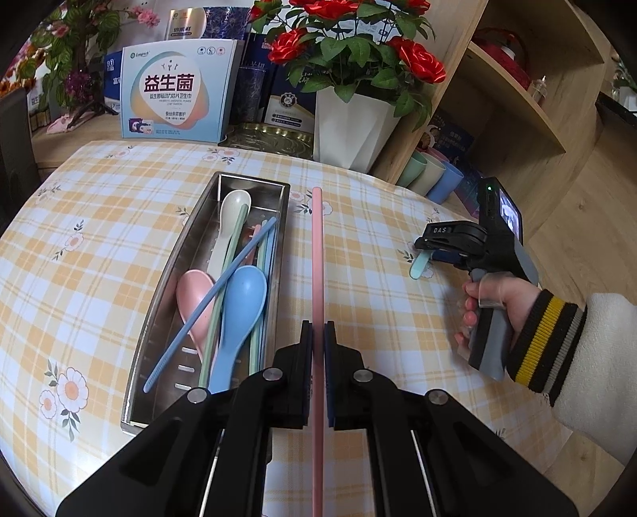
Find a long pink chopstick and give the pixel. Don't guess: give 'not visible' if it isn't shown.
[317, 254]

What's the distance from my viewpoint to the printed box at pixel [175, 91]? Don't guess: give 'not visible' if it isn't shown.
about 34.5cm

Where in the image do you see a steel utensil tray, and how far from the camera (in cm)? Don't guess: give 'not visible' if it isn't shown.
[187, 242], 20.5cm

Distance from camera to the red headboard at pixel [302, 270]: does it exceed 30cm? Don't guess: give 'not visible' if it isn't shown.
not visible

Locate the white spoon with one point. Don't guess: give 'not visible' if it isn't shown.
[233, 210]

